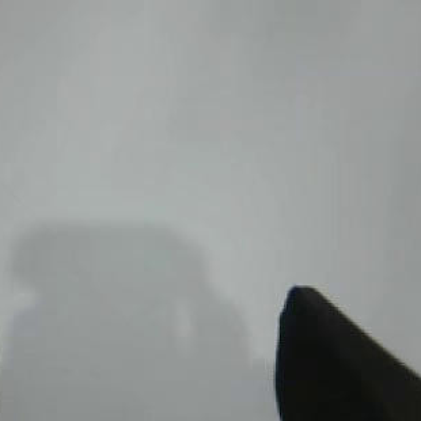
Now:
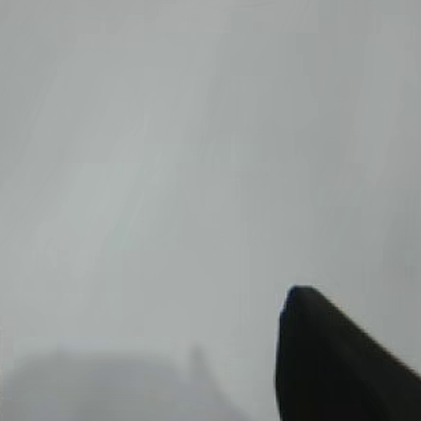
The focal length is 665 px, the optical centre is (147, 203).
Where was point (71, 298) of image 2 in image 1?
[63, 398]
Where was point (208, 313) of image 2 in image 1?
[211, 416]
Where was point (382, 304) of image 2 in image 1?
hidden
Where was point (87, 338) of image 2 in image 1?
out of view
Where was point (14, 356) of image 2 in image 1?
out of view
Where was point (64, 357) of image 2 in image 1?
out of view
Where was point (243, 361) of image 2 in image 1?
out of view
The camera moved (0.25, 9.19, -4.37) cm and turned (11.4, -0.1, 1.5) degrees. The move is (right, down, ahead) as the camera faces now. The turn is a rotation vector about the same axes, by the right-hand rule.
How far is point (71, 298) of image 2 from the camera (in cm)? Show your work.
Match in image 1: (63, 398)
Lens distortion: small
With the camera's turn undone = (63, 398) rotated by (-11.4, 0.1, -1.5) degrees = (65, 555)
Parallax in y = 555 - 298 = 257 px
Pixels from centre = 555 - 203 = 352 px
Depth = (focal length · move down - pixels from centre · move ahead) / parallax = (665 · 9.19 - 352 · (-4.37)) / 257 = (6111.35 - (-1538.24)) / 257 = 7649.59 / 257 = 29.8 cm
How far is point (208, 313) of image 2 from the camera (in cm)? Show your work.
Match in image 1: (211, 416)
Lens distortion: small
With the camera's turn undone = (211, 416) rotated by (-11.4, 0.1, -1.5) degrees = (226, 572)
Parallax in y = 572 - 313 = 259 px
Pixels from centre = 572 - 203 = 369 px
Depth = (focal length · move down - pixels from centre · move ahead) / parallax = (665 · 9.19 - 369 · (-4.37)) / 259 = (6111.35 - (-1612.53)) / 259 = 7723.88 / 259 = 29.8 cm
